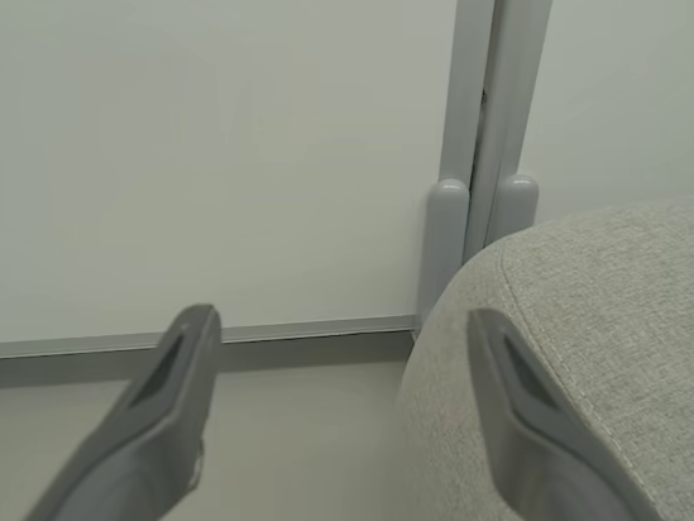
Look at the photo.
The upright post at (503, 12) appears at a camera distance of 52.5 centimeters.
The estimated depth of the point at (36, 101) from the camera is 49.6 centimeters.
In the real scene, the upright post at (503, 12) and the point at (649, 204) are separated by 26.4 centimeters, point to point.
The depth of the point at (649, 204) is 33.0 centimeters.
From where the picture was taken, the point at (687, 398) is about 21.0 centimeters away.
